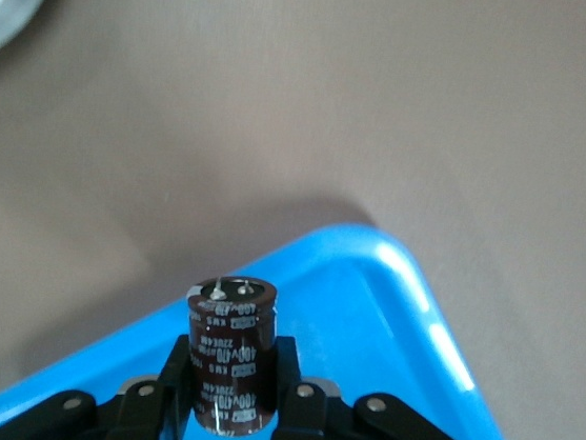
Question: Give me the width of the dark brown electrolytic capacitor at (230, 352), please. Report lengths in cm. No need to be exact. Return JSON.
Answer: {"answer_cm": 3}

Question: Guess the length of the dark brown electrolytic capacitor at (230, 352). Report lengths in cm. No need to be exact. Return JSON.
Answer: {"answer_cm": 5}

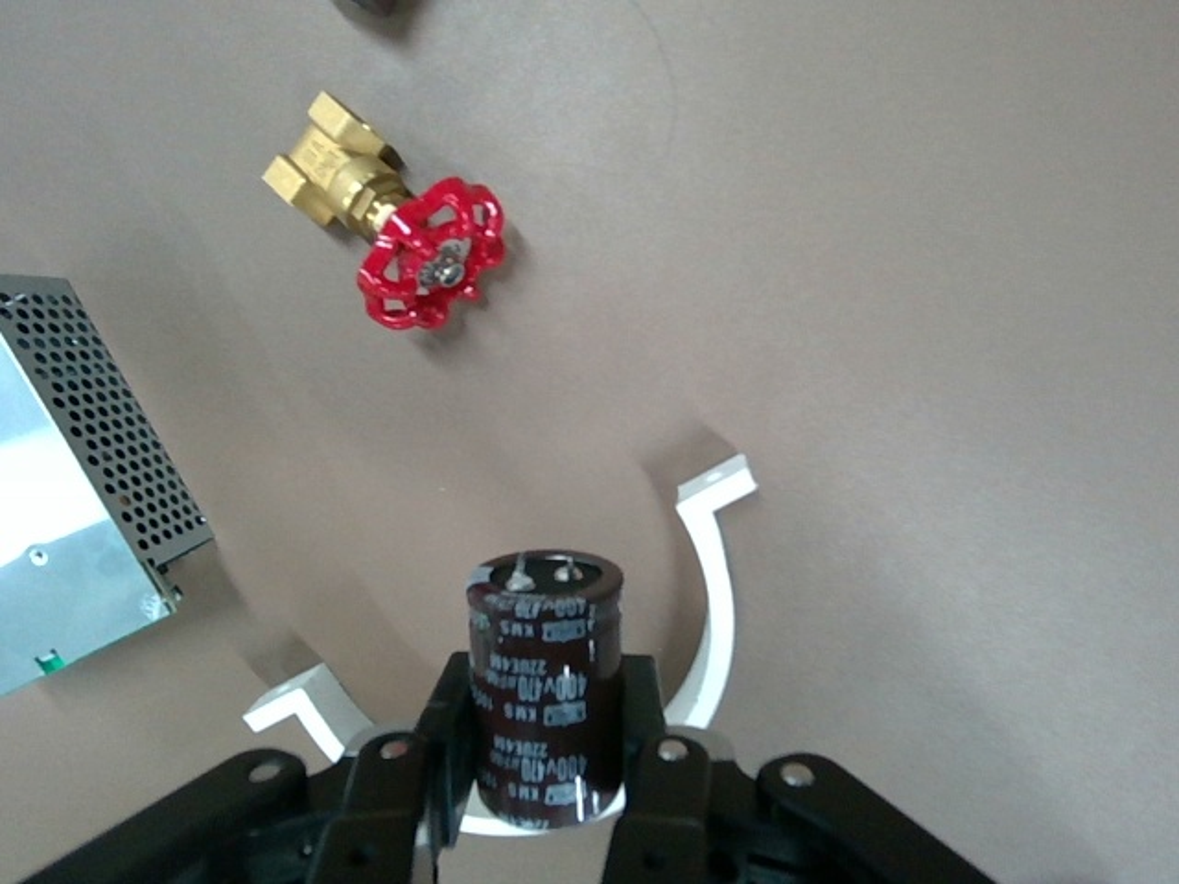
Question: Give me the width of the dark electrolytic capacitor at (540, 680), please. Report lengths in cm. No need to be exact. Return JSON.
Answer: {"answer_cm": 3}

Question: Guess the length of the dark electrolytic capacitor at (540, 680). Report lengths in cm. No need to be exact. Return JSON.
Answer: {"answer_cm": 5}

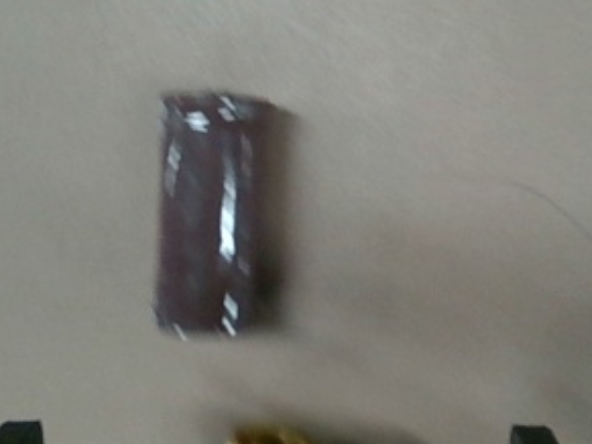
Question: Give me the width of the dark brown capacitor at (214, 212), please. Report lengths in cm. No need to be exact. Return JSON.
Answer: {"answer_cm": 3}

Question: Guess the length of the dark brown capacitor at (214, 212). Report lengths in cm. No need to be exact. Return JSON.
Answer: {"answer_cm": 6}

